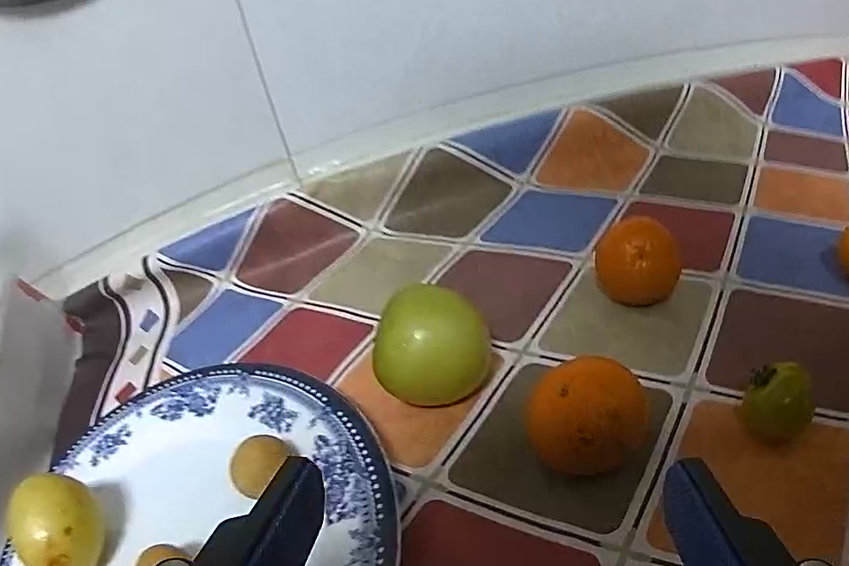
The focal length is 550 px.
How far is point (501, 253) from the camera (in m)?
0.31
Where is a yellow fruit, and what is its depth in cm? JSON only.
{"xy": [54, 529], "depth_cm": 15.4}
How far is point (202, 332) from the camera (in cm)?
31.0
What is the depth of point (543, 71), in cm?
37.7
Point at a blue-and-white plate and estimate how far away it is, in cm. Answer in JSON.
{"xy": [357, 517], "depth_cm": 17.7}
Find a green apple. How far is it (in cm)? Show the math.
Pixel: (431, 344)
Edge pixels: (424, 407), (444, 288)
Apparent span = sqrt((444 - 424)^2 + (407 - 288)^2) = 121 px
Actual span: about 4.8 cm
Distance from the camera = focal length * actual span / apparent span = 550 * 4.8 / 121 = 21.8 cm
